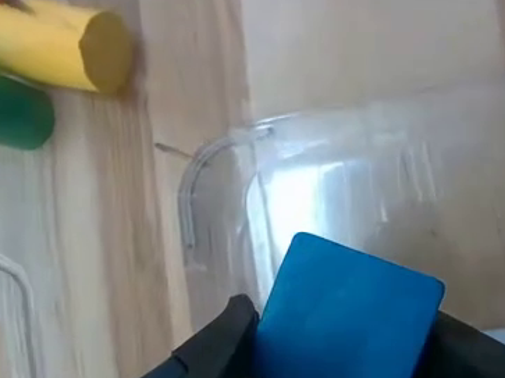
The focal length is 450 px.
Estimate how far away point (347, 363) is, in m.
0.082
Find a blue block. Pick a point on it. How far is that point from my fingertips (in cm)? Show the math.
Where the fingertips would meet: pixel (325, 320), depth: about 11.0 cm
Blue block: pixel (352, 306), depth: about 8.2 cm
Ahead = object depth - fingertip depth = 8.2 - 11.0 = -2.8 cm
Right of the fingertips: about 0.2 cm
Down from the fingertips: about -0.7 cm
Total distance = sqrt(ahead^2 + right^2 + down^2) = sqrt((-2.8)^2 + 0.2^2 + (-0.7)^2) = 2.9 cm
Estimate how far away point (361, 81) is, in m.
0.160
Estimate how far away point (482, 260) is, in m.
0.150
